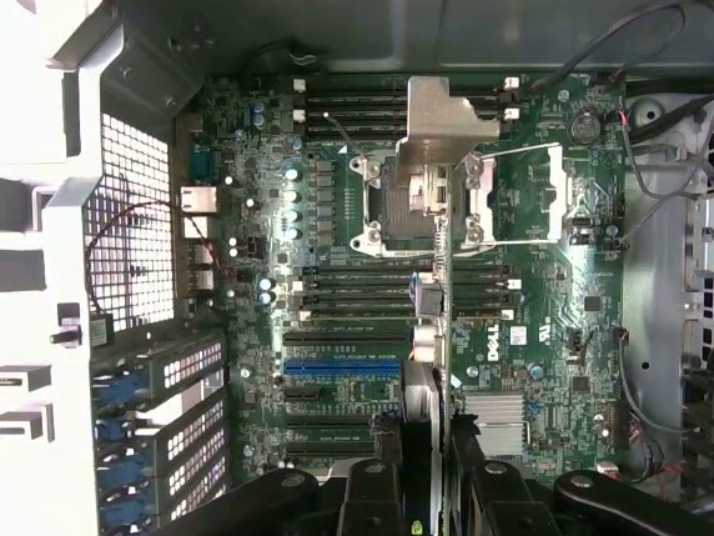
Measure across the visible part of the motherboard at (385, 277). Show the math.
Physical size ≈ 30.1 cm
Endpoints: (190, 279), (621, 276)
Size in the image = sqrt((621 - 190)^2 + (279 - 276)^2) = 431 px
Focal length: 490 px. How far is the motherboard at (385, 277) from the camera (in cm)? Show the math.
Distance from the camera = focal length * physical size / size in the image = 490 * 30.1 / 431 = 34.2 cm
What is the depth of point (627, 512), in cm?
9.0
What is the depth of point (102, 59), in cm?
21.4
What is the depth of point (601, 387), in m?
0.352
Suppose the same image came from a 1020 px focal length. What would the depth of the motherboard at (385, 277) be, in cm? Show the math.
Distance from the camera = focal length * physical size / size in the image = 1020 * 30.1 / 431 = 71.2 cm
